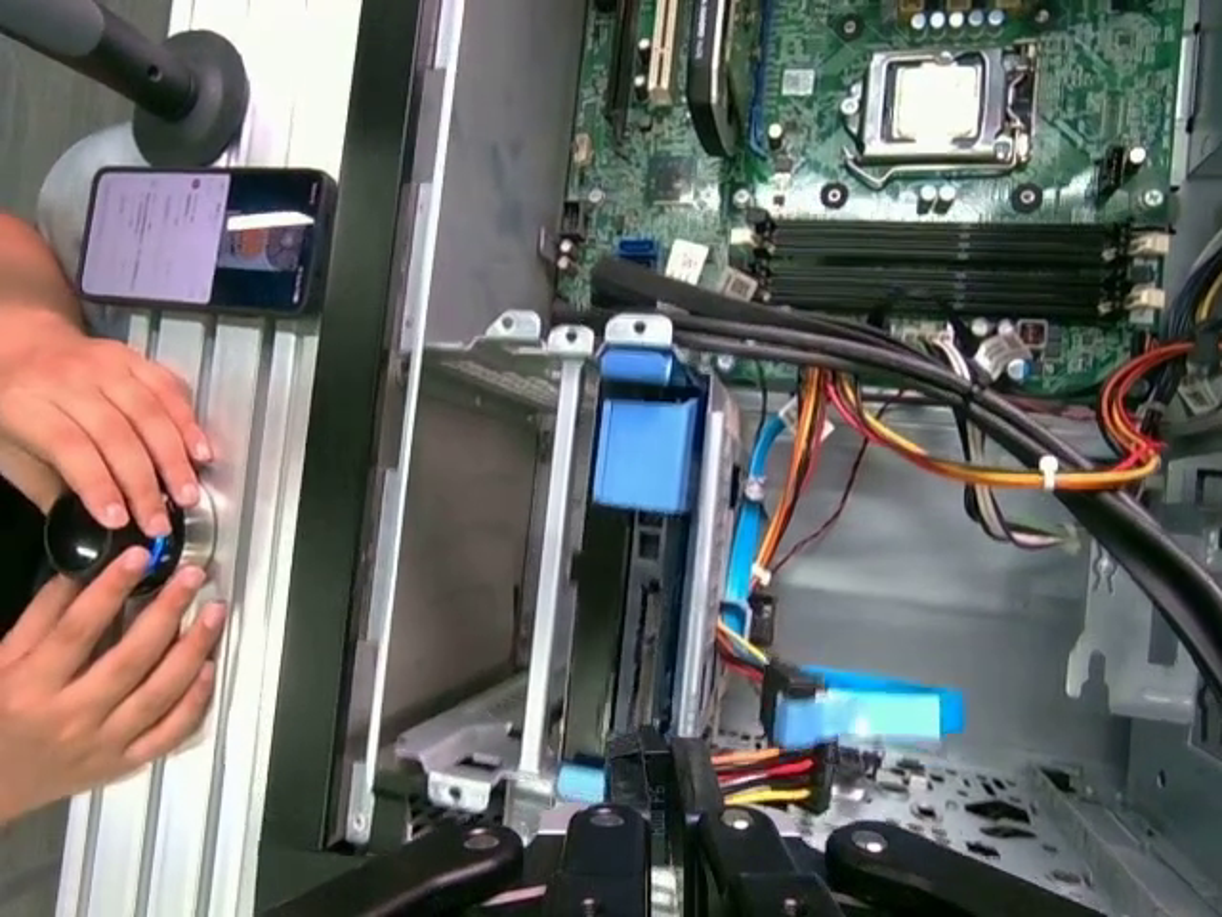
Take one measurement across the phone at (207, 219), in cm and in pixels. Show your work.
Actual span ≈ 7.8 cm
Opposite edges: (202, 309), (211, 170)
Span in pixels = sqrt((211 - 202)^2 + (309 - 170)^2) = 139 px
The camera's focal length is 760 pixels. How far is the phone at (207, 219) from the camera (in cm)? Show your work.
Distance from the camera = focal length * actual span / span in pixels = 760 * 7.8 / 139 = 42.6 cm
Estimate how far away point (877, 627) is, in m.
0.320
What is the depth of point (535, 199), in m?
0.324
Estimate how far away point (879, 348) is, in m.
0.252
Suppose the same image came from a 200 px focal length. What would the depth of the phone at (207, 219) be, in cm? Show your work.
Distance from the camera = focal length * actual span / span in pixels = 200 * 7.8 / 139 = 11.2 cm
